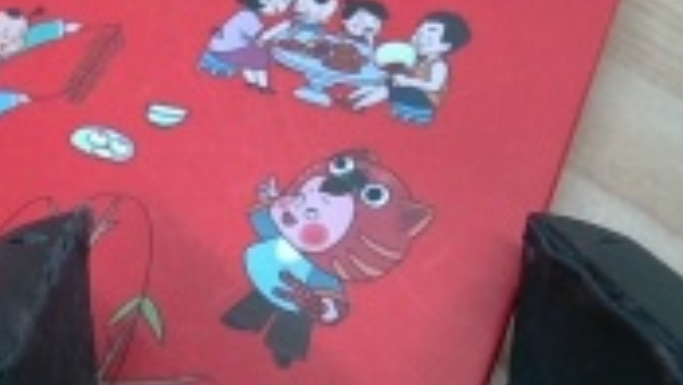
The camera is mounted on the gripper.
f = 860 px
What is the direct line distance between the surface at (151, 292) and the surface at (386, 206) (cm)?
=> 3.0 centimeters
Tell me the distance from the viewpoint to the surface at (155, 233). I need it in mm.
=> 102 millimeters
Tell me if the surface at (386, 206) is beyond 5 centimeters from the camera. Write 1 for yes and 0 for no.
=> 1
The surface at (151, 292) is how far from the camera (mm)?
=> 98 millimeters
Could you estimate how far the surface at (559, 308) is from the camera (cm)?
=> 8.4 centimeters
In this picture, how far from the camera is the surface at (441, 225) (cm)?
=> 10.1 centimeters
